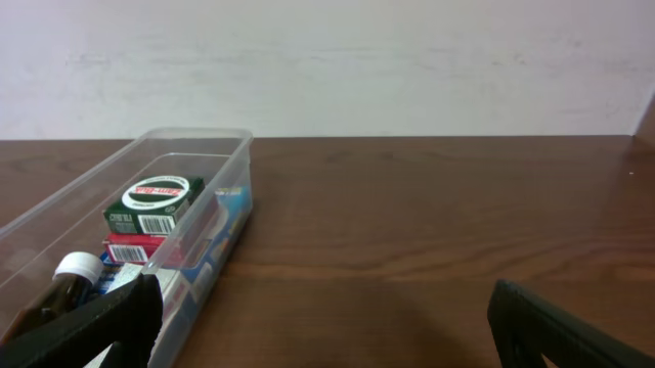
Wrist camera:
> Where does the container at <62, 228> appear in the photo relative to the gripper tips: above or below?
Above.
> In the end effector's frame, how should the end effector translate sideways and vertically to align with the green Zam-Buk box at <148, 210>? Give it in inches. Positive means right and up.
[-5.7, -2.4]
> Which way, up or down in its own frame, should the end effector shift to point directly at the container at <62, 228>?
down
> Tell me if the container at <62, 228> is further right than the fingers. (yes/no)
No.
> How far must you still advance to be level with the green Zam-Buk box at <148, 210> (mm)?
163
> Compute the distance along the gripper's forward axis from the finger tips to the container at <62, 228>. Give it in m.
0.162
